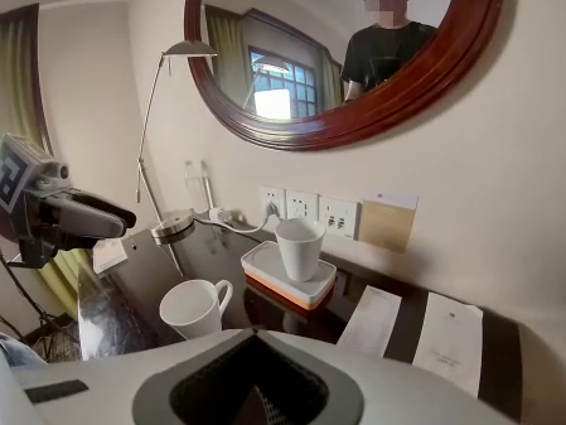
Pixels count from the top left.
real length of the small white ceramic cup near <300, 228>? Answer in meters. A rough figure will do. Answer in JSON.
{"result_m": 0.11}
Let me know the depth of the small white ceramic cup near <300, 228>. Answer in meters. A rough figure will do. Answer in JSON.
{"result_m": 0.34}
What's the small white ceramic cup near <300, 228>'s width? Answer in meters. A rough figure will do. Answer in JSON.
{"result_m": 0.06}
